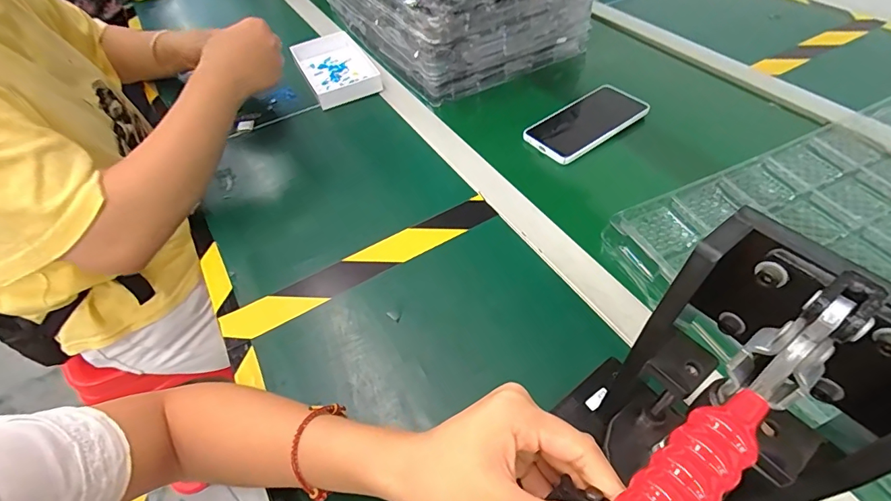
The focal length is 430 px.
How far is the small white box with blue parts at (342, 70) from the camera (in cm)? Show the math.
Opposite edges: (305, 79), (369, 58)
True size ≈ 10.8 cm
Apparent size = √((369 − 305)² + (79 − 58)²) = 67 px
Distance = focal length × true size / apparent size = 430 × 10.8 / 67 = 69.3 cm
